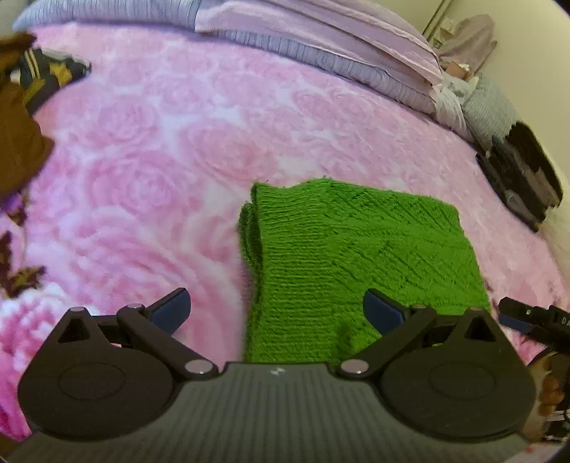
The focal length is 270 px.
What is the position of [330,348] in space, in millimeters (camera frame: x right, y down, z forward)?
(33, 79, 158)

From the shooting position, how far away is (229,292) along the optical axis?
199 mm

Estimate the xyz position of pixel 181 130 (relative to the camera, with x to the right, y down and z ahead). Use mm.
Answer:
(-122, -120, 301)

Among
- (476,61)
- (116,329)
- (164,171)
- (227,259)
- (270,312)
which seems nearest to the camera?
(116,329)

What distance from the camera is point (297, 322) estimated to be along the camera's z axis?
0.162 m

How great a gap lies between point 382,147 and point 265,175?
315mm

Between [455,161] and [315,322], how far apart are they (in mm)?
756

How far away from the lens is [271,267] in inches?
7.00

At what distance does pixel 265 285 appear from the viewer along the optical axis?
6.63 inches

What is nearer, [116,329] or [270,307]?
[116,329]

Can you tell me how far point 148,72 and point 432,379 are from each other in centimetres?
51.7

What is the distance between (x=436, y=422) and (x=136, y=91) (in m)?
0.451

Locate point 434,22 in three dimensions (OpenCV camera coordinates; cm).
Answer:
(132.2, -174.2, 146.4)

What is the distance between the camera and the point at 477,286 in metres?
0.244

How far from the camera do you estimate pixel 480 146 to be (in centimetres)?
87.7

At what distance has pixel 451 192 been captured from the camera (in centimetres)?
50.6

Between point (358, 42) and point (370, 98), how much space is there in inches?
6.71

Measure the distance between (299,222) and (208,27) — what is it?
1.930ft

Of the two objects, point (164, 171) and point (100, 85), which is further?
point (100, 85)

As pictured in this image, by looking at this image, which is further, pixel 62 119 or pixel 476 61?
pixel 476 61

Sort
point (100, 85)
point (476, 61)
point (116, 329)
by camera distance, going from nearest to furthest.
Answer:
point (116, 329) → point (100, 85) → point (476, 61)

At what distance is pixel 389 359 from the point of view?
63 millimetres

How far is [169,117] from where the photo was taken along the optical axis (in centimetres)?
31.0
